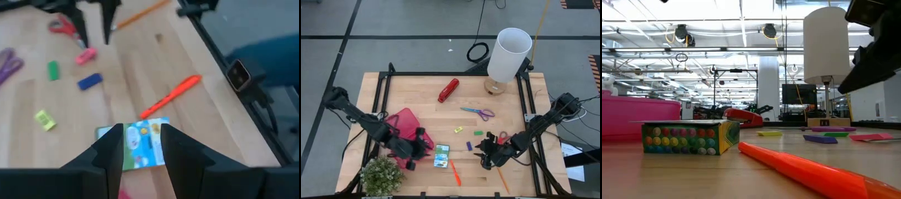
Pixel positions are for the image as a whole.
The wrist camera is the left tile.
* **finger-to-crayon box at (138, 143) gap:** 16 centimeters
